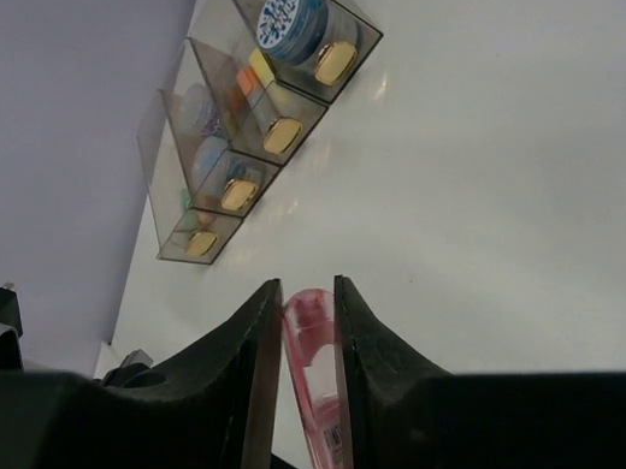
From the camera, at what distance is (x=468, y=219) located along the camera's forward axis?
31.0 cm

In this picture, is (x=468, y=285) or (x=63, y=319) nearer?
(x=468, y=285)

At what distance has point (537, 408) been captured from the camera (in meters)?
0.03

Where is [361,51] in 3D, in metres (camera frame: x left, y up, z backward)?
(-0.041, 0.156, -0.399)

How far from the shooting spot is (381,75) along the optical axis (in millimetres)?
394

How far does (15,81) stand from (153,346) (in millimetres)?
394

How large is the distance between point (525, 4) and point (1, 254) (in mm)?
692

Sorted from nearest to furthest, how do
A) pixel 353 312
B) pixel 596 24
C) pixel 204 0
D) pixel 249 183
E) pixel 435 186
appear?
pixel 353 312
pixel 596 24
pixel 435 186
pixel 249 183
pixel 204 0

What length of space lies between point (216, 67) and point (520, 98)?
34.7 centimetres

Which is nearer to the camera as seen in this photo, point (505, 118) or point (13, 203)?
point (505, 118)

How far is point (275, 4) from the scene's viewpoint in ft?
1.31

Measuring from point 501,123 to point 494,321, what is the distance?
127 mm

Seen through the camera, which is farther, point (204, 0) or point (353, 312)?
point (204, 0)

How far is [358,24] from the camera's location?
38.1 centimetres

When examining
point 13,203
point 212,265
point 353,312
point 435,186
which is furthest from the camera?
point 13,203

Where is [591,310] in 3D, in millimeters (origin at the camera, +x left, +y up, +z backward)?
(-147, -40, -245)

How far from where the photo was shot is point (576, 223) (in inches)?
10.18

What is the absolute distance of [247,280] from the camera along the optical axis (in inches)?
19.33

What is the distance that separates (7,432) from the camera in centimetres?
3.3

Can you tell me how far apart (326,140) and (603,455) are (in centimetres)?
41.5

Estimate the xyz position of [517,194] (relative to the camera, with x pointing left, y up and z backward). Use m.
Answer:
(-0.125, 0.025, -0.288)

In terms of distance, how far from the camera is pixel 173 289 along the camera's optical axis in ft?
2.02

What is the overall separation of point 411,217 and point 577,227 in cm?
11.6
